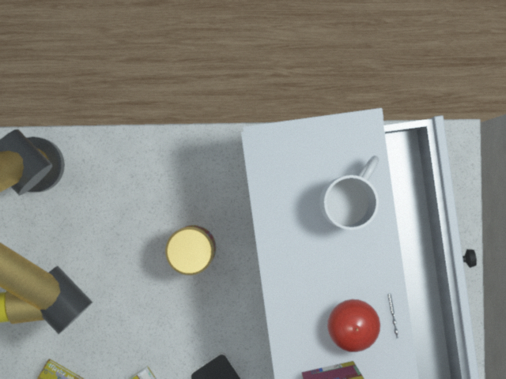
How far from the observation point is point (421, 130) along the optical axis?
141.2 cm

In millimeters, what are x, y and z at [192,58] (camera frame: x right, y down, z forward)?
(-157, -341, 2526)

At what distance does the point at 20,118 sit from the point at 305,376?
1470mm

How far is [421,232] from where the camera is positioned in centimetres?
145.2

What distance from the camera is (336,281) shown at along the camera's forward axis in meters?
1.328

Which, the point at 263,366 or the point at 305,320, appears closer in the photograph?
the point at 305,320

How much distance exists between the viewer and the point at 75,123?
99.40 inches

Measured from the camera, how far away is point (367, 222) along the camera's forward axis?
48.86 inches

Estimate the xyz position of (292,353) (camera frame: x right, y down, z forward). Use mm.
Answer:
(53, 223, 1327)

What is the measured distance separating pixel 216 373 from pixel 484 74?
4.252ft

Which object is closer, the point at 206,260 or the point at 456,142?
the point at 206,260

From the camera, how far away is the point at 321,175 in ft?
4.361

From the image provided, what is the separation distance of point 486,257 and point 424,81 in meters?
0.848

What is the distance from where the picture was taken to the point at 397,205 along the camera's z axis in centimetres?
145.2

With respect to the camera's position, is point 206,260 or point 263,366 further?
point 263,366

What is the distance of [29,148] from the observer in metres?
1.446

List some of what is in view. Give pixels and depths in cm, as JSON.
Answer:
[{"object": "mug", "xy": [351, 199], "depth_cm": 132.5}]

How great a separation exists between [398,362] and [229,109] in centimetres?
130.3
